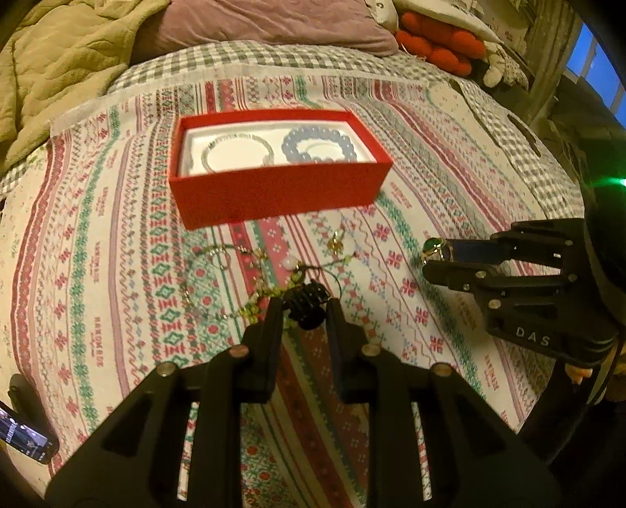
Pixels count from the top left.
Question: What distance is the spot at x=447, y=372 from the camera at?
[1] 0.039 metres
[2] 0.061 metres
Answer: [2] 0.061 metres

Question: distance from the spot at x=191, y=247 to the spot at x=140, y=350?
[1] 0.026 metres
[2] 0.091 metres
[3] 0.049 metres
[4] 0.168 metres
Answer: [2] 0.091 metres

Question: What's the range from the camera to the spot at x=191, y=247?
[1] 0.286 metres
[2] 0.177 metres
Answer: [2] 0.177 metres

Question: In this image, which is closer: the spot at x=300, y=303 or the spot at x=432, y=344?
[1] the spot at x=432, y=344
[2] the spot at x=300, y=303
Answer: [2] the spot at x=300, y=303

Question: In this picture, how far from the camera is the spot at x=367, y=229?
[1] 0.216 metres
[2] 0.344 metres
[3] 0.135 metres
Answer: [1] 0.216 metres

Question: depth of the spot at x=237, y=71
[1] 0.518 metres
[2] 0.903 metres
[3] 0.297 metres
[4] 1.575 metres
Answer: [3] 0.297 metres

Question: Could you work out the distance between the spot at x=237, y=71 and the spot at x=367, y=229?
[1] 0.082 metres
[2] 0.042 metres
[3] 0.318 metres
[4] 0.162 metres
Answer: [3] 0.318 metres

